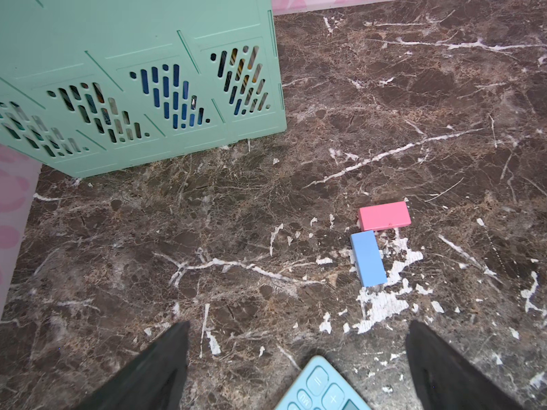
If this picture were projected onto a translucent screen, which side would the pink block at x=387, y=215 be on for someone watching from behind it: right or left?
left
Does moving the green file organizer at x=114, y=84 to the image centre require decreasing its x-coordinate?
no
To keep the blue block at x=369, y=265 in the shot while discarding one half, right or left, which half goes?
left
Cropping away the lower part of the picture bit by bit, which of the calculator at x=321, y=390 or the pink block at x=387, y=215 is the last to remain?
the pink block
